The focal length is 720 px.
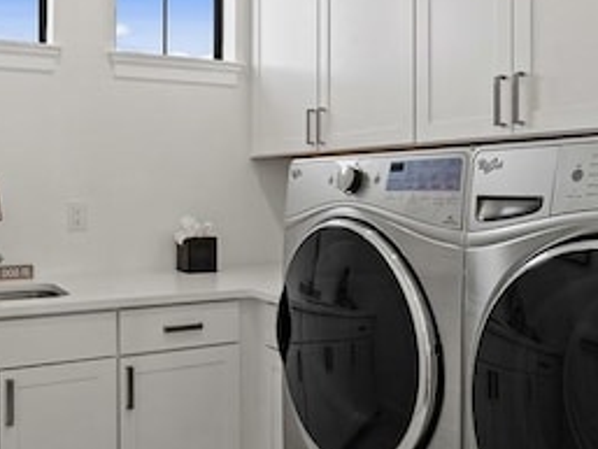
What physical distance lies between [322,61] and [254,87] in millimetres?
535

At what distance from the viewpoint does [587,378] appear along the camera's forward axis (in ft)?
4.05

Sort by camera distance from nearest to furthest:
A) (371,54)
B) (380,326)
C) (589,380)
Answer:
(589,380)
(380,326)
(371,54)

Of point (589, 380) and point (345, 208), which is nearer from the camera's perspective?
point (589, 380)

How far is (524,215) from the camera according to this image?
1.33 metres

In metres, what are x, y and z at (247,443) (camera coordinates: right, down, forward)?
(-0.19, 0.74, 2.51)

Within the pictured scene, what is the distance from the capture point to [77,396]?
2.18 meters

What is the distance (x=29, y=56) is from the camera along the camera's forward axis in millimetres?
2574

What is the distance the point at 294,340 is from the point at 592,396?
2.77ft

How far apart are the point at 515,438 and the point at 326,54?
1609 mm

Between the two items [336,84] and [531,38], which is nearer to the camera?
[531,38]

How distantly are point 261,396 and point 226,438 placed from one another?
0.20 m

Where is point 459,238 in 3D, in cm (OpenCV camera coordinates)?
(30, 2, 144)

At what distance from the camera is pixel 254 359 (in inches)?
97.6

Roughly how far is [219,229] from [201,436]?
37.1 inches

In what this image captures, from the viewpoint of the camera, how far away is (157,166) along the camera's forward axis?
2895 mm

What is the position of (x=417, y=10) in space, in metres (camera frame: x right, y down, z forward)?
(0.34, -0.64, 2.19)

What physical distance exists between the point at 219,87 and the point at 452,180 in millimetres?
1758

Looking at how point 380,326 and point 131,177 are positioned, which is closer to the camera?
point 380,326

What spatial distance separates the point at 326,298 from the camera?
1.80m

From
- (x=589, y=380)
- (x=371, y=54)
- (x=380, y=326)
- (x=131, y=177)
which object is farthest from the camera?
(x=131, y=177)

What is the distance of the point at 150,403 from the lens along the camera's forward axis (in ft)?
7.59

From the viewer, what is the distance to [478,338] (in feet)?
4.61
